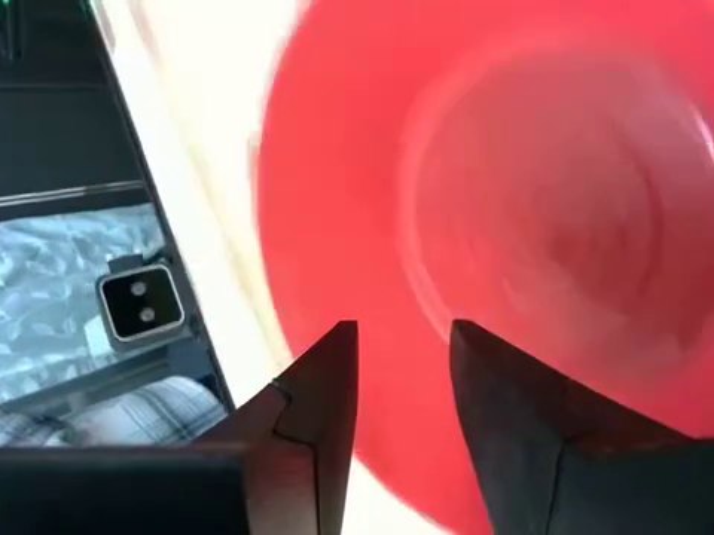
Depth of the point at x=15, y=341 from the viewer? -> About 176.3 cm.
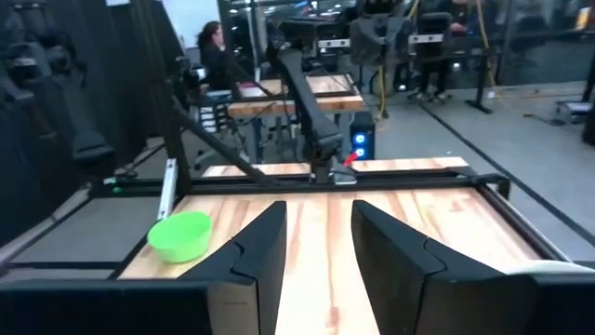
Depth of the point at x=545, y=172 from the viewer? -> About 266.0 cm.
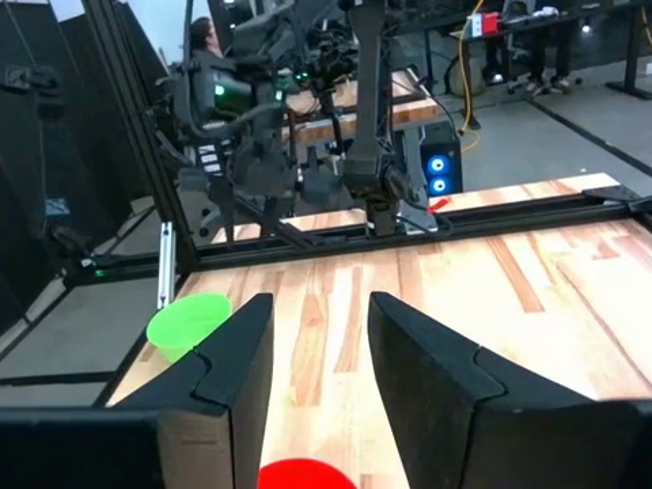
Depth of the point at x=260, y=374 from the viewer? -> About 7.9 cm.
